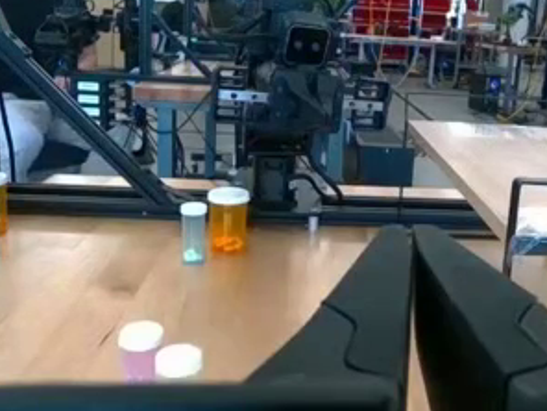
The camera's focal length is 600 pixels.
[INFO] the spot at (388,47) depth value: 428 centimeters
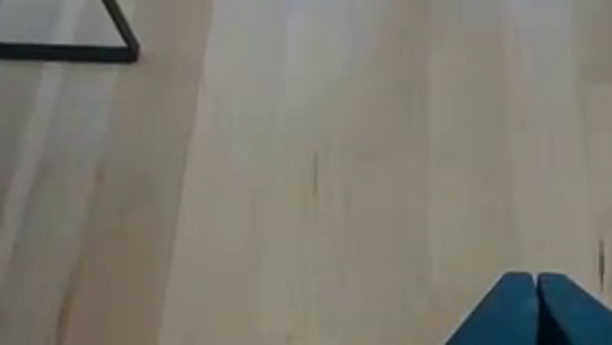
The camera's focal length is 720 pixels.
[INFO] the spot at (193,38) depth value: 48 centimeters
